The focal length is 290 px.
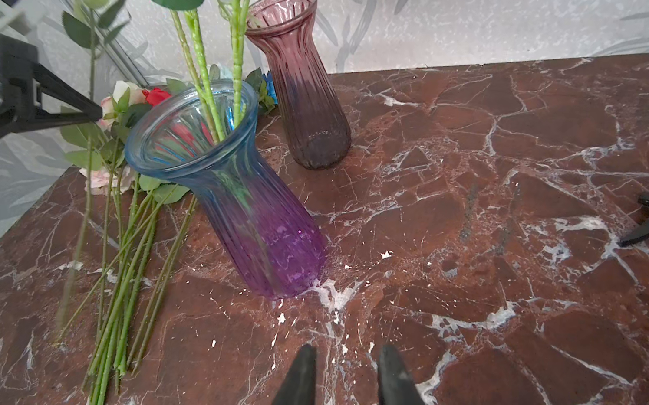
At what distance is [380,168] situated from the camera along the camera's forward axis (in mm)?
445

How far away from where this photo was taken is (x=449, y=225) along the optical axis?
1.195 ft

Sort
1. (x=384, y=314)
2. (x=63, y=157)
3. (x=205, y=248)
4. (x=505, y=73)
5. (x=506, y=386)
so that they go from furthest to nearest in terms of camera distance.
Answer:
(x=63, y=157) → (x=505, y=73) → (x=205, y=248) → (x=384, y=314) → (x=506, y=386)

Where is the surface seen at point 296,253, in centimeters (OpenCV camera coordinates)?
(-2.9, 5.0, 31.7)

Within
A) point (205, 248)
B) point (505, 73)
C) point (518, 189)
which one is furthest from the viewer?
point (505, 73)

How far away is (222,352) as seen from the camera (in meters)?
0.350

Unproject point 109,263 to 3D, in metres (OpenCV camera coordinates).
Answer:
(-0.327, 0.085, 0.475)

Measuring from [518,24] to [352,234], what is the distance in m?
0.468

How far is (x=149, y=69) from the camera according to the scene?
32.71 inches

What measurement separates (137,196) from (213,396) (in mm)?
365

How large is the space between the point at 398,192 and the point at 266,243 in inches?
8.31

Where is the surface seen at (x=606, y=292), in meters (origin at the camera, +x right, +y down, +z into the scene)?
(0.284, 0.084, 0.279)

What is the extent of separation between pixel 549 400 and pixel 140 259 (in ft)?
1.701

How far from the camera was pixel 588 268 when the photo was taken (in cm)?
29.5

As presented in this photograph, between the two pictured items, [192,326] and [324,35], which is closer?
[192,326]

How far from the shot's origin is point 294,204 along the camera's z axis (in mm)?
308

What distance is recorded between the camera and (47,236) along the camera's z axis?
550mm

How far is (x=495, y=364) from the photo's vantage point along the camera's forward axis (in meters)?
0.273

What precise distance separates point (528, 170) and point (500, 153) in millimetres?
43

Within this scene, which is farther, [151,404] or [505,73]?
[505,73]

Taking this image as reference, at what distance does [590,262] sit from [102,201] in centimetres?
74.8

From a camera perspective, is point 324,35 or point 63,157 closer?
point 324,35

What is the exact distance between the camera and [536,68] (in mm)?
486
